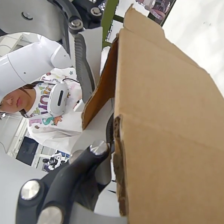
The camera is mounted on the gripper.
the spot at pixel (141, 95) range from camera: 7.8 cm
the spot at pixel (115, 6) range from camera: 85.2 cm
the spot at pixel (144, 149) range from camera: 6.1 cm
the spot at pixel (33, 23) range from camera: 13.7 cm
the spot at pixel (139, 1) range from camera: 90.9 cm
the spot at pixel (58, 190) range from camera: 6.9 cm
